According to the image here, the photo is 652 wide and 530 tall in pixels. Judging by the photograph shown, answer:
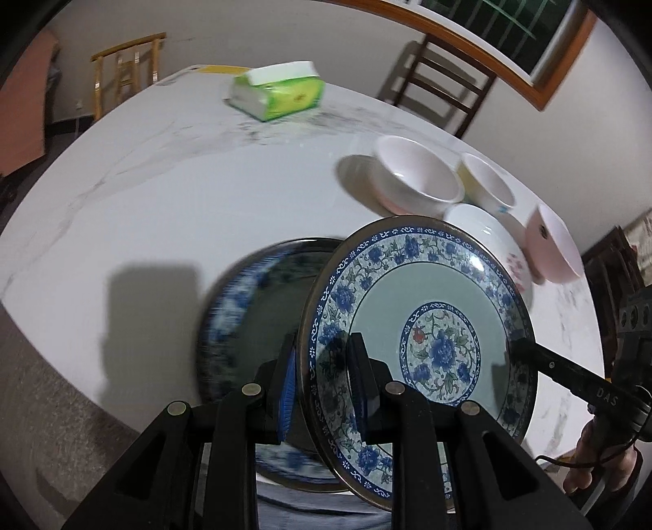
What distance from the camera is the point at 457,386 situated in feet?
0.454

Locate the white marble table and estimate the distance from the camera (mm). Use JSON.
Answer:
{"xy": [163, 196], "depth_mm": 219}

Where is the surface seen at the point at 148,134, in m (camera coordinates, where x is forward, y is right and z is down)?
(0.262, -0.265, -0.214)

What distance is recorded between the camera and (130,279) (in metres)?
0.172

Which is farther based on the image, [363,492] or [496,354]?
[496,354]

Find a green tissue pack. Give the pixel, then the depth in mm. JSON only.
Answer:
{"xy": [277, 94], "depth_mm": 294}

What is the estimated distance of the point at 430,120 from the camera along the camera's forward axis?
37.50 inches

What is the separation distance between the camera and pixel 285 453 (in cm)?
13.5

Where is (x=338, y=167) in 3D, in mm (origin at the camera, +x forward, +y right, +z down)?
(304, 18, -143)

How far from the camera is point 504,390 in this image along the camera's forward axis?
14.1 cm

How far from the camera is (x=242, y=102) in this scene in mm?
313

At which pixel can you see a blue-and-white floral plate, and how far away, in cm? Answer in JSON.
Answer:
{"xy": [428, 326], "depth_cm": 15.0}

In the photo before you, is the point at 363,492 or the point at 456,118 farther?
the point at 456,118

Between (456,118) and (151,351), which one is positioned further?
(456,118)

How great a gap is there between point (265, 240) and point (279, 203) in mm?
50

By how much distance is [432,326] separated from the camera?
151 mm

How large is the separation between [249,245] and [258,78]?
270mm

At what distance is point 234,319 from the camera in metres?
0.169

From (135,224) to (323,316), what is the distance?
216 mm

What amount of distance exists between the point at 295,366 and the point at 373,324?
0.054 m
